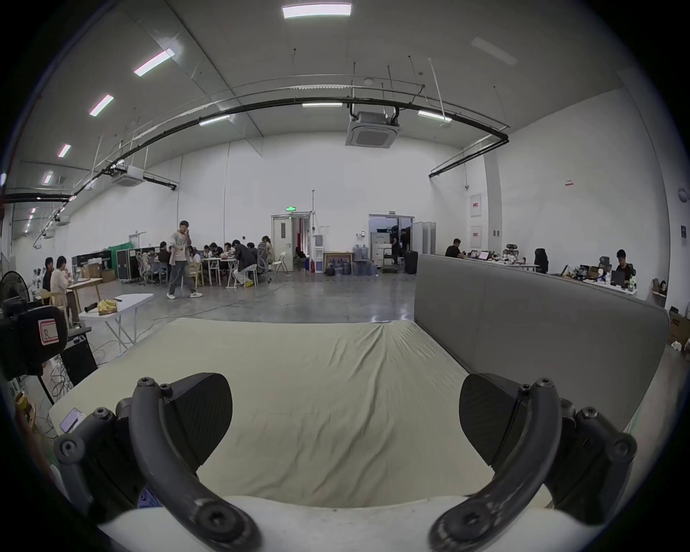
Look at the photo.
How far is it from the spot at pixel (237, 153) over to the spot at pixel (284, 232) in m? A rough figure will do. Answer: They're about 3.7m apart.
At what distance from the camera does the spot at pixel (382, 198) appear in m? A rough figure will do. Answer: Looks like 6.7m.
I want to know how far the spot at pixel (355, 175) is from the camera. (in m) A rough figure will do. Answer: Roughly 6.6m from the viewpoint.
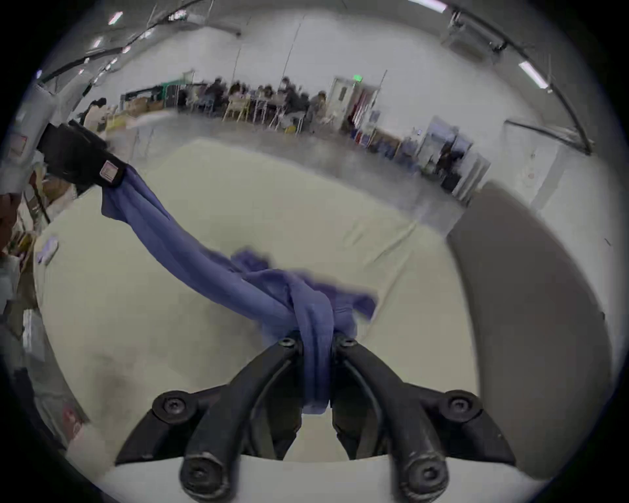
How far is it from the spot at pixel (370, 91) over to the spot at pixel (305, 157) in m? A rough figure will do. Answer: They're about 4.5m apart.
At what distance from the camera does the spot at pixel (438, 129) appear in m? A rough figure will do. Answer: Looks like 4.2m.
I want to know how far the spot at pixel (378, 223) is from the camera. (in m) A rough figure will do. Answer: Roughly 0.8m from the viewpoint.
